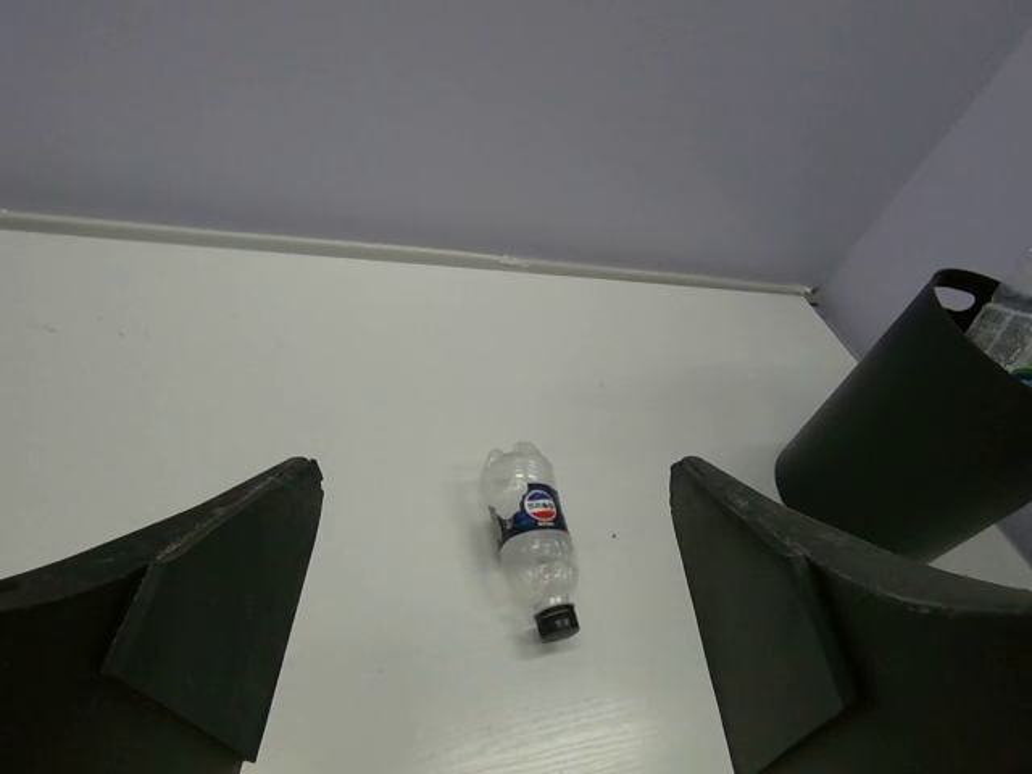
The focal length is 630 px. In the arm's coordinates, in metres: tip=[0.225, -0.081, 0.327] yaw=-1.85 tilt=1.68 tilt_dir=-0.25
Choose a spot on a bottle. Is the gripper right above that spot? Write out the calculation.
Bottle: at (518, 479)
Where the gripper would land: below the image
Error right in the image: about 0.085 m
Error up in the image: about 0.212 m
Image right, in the arm's axes = (cos(yaw), sin(yaw)) = (cos(-1.85), sin(-1.85)) = (-0.276, -0.961)
Image up, in the arm's axes = (-sin(yaw), cos(yaw)) = (0.961, -0.276)
Move = error right * image right + error up * image up = 0.085 * (-0.276, -0.961) + 0.212 * (0.961, -0.276) = (0.180, -0.140) m
Target = tip + move = (0.225, -0.081) + (0.180, -0.140) = (0.405, -0.221) m
Length of the move = sqrt(0.180^2 + (-0.140)^2) = 0.228 m
Lined up (within 0.02 m)? 0.228 >= 0.02, so no
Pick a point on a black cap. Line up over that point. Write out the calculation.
Black cap: at (557, 621)
Where the gripper would land: below the image
Error right in the image: about 0.121 m
Error up in the image: about 0.112 m
Image right, in the arm's axes = (cos(yaw), sin(yaw)) = (cos(-1.85), sin(-1.85)) = (-0.276, -0.961)
Image up, in the arm's axes = (-sin(yaw), cos(yaw)) = (0.961, -0.276)
Move = error right * image right + error up * image up = 0.121 * (-0.276, -0.961) + 0.112 * (0.961, -0.276) = (0.074, -0.147) m
Target = tip + move = (0.225, -0.081) + (0.074, -0.147) = (0.299, -0.228) m
Length of the move = sqrt(0.074^2 + (-0.147)^2) = 0.165 m
Lined up already (within 0.02 m)? 0.165 >= 0.02, so no
